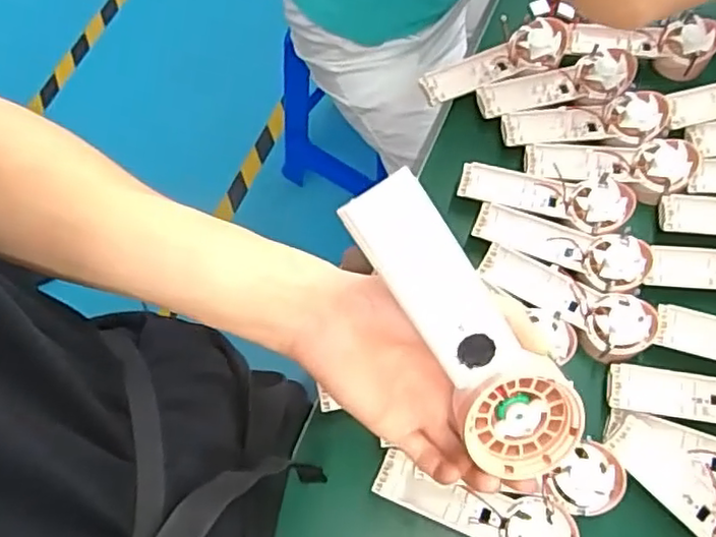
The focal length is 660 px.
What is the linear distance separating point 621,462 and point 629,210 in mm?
249

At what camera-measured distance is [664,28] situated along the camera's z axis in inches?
30.02

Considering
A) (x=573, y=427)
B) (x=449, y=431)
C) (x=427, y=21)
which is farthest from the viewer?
(x=427, y=21)

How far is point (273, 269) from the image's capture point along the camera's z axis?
1.195 ft

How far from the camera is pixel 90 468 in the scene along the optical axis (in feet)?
1.053

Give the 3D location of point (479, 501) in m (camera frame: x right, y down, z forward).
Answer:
(0.106, 0.204, 0.570)

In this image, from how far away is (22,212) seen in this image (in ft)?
1.150

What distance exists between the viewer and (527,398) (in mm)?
344

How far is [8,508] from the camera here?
267mm

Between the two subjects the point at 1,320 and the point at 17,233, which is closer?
the point at 1,320

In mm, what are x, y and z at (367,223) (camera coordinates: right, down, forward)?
(5, -22, 315)

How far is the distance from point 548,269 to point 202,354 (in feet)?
1.163

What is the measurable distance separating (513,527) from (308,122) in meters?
1.179

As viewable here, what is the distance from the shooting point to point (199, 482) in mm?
413

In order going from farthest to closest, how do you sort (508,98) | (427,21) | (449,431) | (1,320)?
1. (427,21)
2. (508,98)
3. (449,431)
4. (1,320)

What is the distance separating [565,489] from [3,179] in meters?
0.474

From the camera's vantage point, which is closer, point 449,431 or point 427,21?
point 449,431

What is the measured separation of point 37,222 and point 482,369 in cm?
24.4

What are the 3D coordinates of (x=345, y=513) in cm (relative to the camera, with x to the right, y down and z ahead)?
(-1.1, 21.4, 57.8)

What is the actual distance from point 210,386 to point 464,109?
0.455m

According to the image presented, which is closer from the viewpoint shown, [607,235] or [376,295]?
[376,295]

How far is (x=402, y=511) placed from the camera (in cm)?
57.8

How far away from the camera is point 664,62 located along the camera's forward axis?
2.525 feet
